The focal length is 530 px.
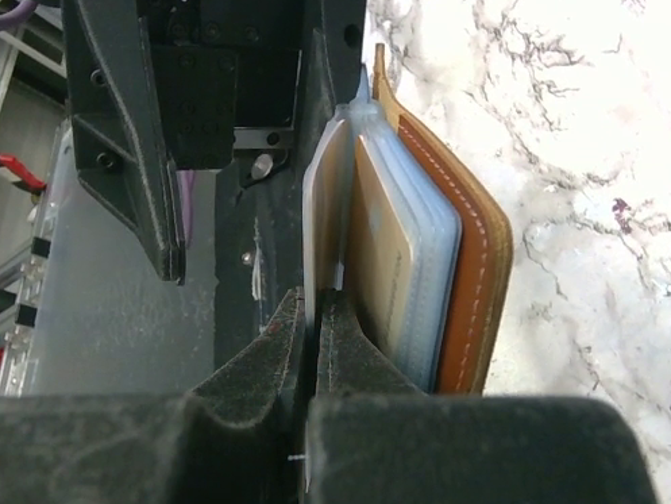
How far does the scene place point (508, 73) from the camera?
1.346 feet

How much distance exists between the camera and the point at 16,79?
104.73 inches

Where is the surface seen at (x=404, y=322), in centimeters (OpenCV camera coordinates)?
(1.4, 1.4, 10.5)

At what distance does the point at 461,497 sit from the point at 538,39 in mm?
442

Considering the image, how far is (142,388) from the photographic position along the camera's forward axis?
556 millimetres

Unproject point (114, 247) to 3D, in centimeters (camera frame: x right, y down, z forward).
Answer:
(-29.5, -0.6, 70.8)

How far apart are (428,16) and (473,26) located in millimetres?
56

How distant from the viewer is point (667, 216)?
0.998 ft

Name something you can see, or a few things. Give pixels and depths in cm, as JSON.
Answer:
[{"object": "cover", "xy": [474, 269], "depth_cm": 9.7}]

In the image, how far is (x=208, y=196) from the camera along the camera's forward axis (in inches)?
23.96

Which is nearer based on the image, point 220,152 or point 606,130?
point 220,152

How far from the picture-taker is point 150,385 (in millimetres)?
549

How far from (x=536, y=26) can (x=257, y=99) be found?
0.966 feet

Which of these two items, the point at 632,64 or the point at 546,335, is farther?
the point at 632,64

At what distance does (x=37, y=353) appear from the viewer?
73.2 cm

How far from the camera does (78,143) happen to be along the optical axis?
0.614 ft

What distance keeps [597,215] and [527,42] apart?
16.4 centimetres

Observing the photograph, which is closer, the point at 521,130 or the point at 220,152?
the point at 220,152
